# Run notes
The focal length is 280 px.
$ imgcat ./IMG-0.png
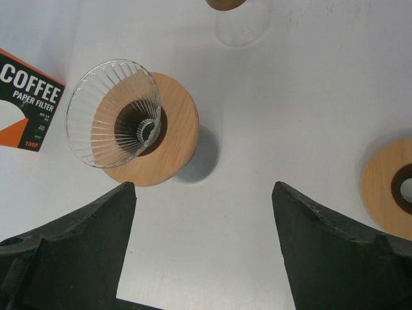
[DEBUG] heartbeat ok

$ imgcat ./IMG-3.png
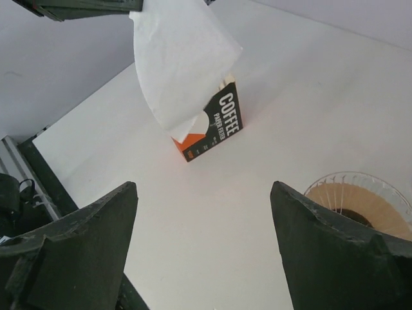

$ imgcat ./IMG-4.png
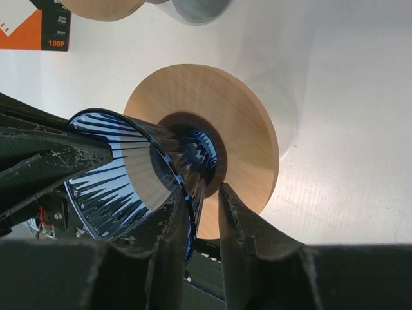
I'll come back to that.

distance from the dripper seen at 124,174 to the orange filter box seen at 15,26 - 0.303 m
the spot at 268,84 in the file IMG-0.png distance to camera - 0.399 m
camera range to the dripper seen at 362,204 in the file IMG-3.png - 0.291 m
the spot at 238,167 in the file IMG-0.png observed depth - 0.391 m
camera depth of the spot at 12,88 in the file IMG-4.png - 0.525 m
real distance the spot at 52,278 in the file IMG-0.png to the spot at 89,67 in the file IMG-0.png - 0.508 m
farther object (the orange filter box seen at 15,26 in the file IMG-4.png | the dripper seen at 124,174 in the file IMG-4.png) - the orange filter box
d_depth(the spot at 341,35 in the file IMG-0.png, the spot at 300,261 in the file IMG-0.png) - 0.274 m
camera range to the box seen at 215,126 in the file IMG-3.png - 0.507 m
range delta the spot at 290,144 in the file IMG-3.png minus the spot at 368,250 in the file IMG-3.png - 0.455 m
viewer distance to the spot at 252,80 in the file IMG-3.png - 0.630 m
